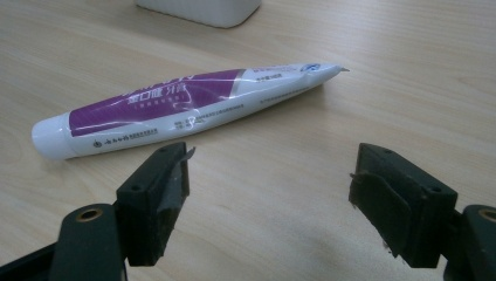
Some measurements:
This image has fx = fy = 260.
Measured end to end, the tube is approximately 18.9 cm.
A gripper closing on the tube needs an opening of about 3.6 cm.
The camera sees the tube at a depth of 16.0 cm.
